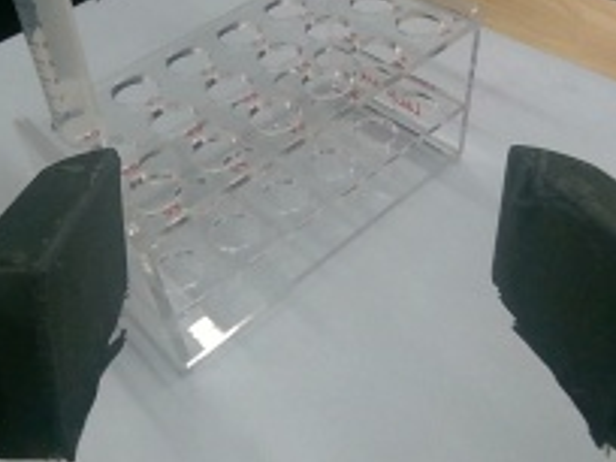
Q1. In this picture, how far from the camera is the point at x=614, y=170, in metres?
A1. The camera is 0.284 m from the point at x=614, y=170.

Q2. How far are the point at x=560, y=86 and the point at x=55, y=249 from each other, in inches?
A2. Best guess: 11.9 in.

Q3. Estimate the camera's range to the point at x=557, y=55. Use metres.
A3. 0.375 m.

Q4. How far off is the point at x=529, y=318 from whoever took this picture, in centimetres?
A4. 9.4 cm, roughly.

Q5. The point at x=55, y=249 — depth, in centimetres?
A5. Looks like 7.2 cm.

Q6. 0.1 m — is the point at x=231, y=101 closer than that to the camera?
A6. no

